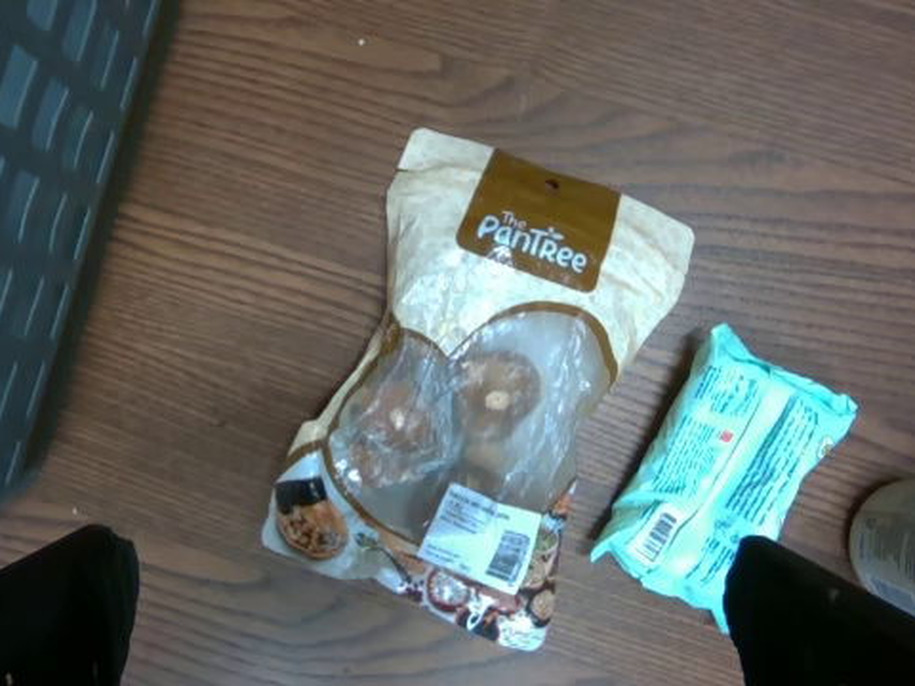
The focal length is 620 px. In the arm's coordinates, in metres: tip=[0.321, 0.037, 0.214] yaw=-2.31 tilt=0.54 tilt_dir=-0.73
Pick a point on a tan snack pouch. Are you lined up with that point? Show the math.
Tan snack pouch: at (420, 498)
Going straight down, the gripper lands at: (423, 452)
Gap right in the image ≈ -0.002 m
Gap up in the image ≈ -0.020 m
Image right, in the arm's axes = (cos(yaw), sin(yaw)) = (cos(-2.31), sin(-2.31)) = (-0.674, -0.739)
Image up, in the arm's axes = (-sin(yaw), cos(yaw)) = (0.739, -0.674)
Move = gap right * image right + gap up * image up = -0.002 * (-0.674, -0.739) + (-0.020) * (0.739, -0.674) = (-0.013, 0.015) m
Goal = tip + move = (0.321, 0.037) + (-0.013, 0.015) = (0.308, 0.052) m
Length of the move = sqrt((-0.013)^2 + 0.015^2) = 0.01985 m
Lined up (within 0.02 m)? 0.01985 < 0.02, so yes
